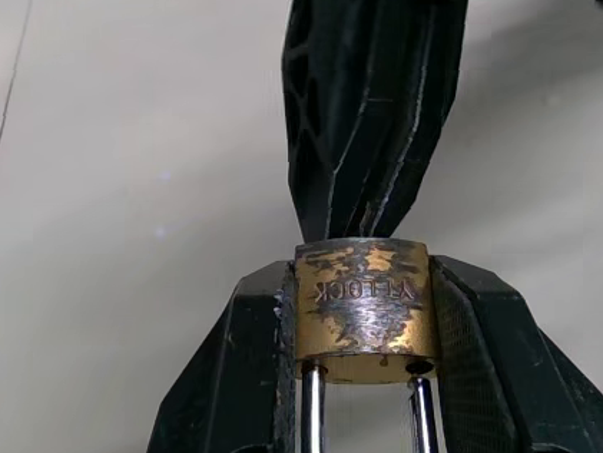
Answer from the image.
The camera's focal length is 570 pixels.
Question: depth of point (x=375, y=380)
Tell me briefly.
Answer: Estimated at 3.8 inches.

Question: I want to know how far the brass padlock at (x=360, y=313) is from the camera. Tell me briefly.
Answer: 3.4 inches.

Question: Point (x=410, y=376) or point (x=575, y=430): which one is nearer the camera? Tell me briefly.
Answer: It looks like point (x=575, y=430) is nearer.

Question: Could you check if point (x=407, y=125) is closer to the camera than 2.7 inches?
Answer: No

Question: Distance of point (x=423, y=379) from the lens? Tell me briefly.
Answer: 3.7 inches or so.

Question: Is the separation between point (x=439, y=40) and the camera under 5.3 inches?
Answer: Yes

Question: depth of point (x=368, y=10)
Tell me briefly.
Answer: 3.9 inches, roughly.

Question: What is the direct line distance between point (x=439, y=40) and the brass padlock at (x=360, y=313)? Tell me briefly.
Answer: The distance is about 2.0 inches.

